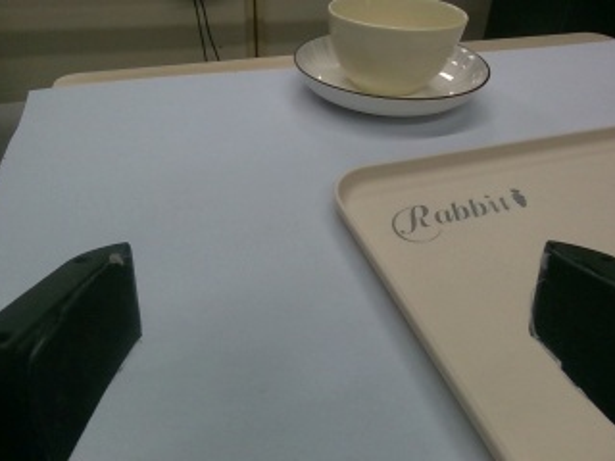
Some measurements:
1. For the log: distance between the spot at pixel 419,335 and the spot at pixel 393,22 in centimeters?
About 34.1 centimetres apart.
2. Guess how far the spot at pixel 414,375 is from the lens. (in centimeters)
I'd say 18.9 centimetres.
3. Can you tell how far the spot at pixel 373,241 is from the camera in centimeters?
Its depth is about 24.6 centimetres.
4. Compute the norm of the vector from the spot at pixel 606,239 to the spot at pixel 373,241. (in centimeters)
Just about 14.5 centimetres.
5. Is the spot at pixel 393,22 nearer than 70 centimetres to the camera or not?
yes
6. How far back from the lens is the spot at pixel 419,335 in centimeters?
19.7 centimetres from the camera.
